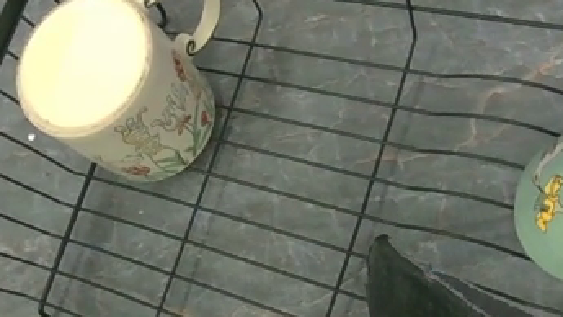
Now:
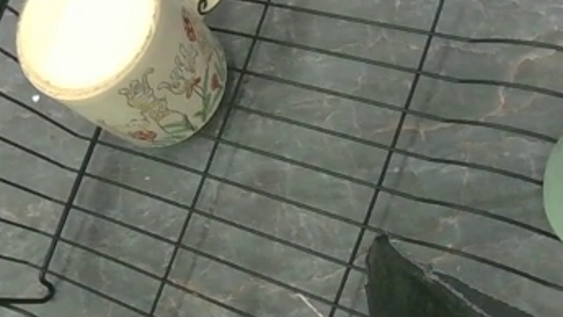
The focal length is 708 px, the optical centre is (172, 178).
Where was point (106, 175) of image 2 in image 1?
[102, 209]
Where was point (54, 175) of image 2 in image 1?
[51, 210]
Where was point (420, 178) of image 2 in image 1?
[400, 206]
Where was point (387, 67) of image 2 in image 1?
[366, 102]
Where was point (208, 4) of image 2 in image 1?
[195, 45]
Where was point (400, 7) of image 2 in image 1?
[376, 46]
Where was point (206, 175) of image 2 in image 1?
[198, 208]
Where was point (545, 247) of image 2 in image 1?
[519, 268]
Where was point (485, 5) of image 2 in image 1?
[454, 43]
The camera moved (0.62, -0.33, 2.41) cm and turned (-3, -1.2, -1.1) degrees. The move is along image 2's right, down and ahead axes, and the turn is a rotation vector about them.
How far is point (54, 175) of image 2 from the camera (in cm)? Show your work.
In image 1: (51, 210)
Lens distortion: small
Without the rotation = (51, 210) rotated by (3, 1.2, 1.1) degrees = (66, 171)
Shift in x = 66 - 54 = 12 px
Pixels from centre = 66 - 172 = -106 px
Depth = (focal length × move right - pixels from centre × move ahead) / shift = (708 × 0.62 - (-106) × 2.41) / 12 = (438.96 - (-255.46)) / 12 = 694.42 / 12 = 57.9 cm
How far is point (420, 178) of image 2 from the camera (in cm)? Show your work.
In image 1: (400, 206)
Lens distortion: small
Without the rotation = (400, 206) rotated by (3, 1.2, 1.1) degrees = (416, 174)
Shift in x = 416 - 420 = -4 px, too small to triangulate
Depth ≈ 45.2 cm
